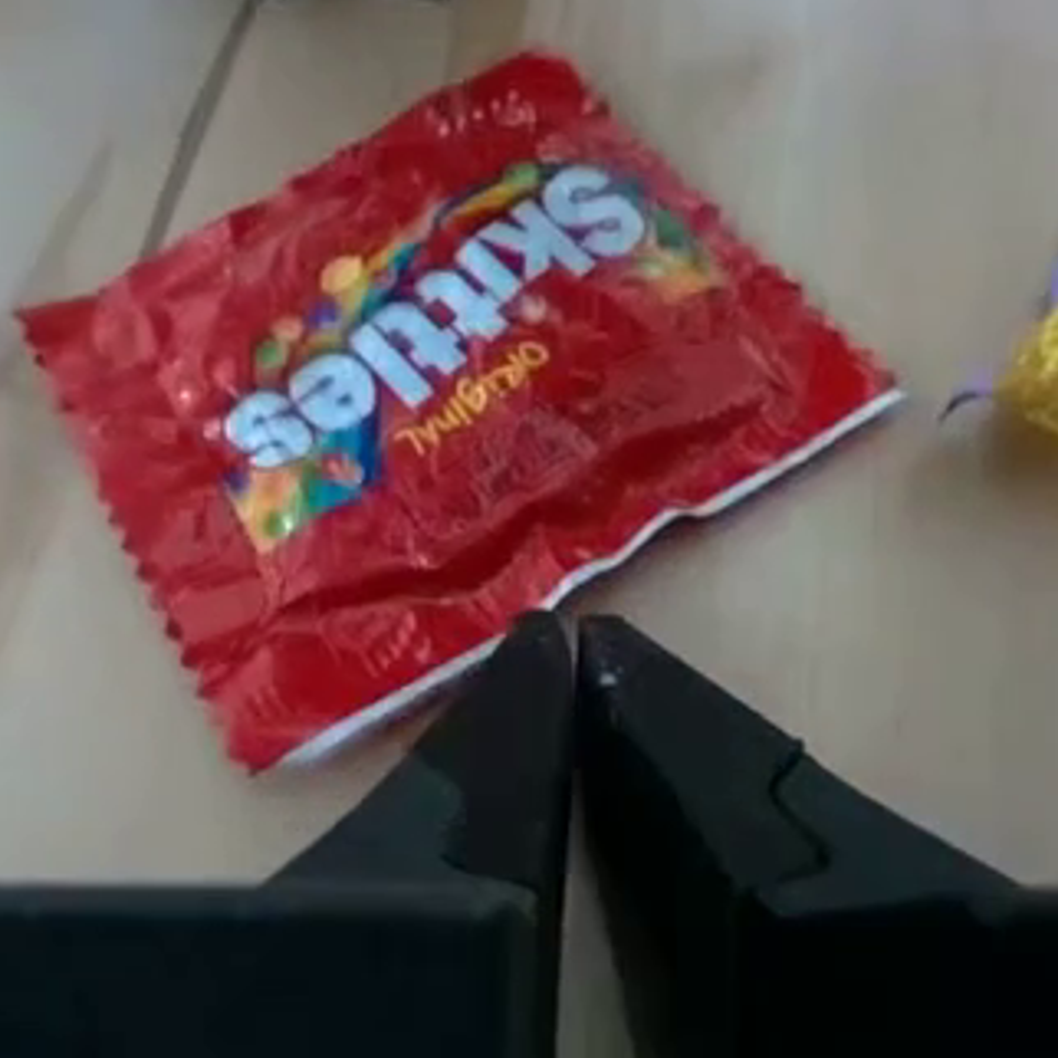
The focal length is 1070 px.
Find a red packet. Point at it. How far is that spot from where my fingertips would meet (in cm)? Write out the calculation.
Where the fingertips would meet: at (574, 662), depth ≈ 11.0 cm
Red packet: at (461, 366), depth ≈ 12.4 cm
Ahead = object depth − fingertip depth = 12.4 − 11.0 = 1.4 cm
Right of the fingertips ≈ -1.2 cm
Down from the fingertips ≈ -3.2 cm
Total distance = √(ahead² + right² + down²) = √(1.4² + (-1.2)² + (-3.2)²) = 3.7 cm
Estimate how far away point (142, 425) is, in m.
0.128
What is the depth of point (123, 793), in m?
0.109
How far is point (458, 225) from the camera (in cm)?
13.4
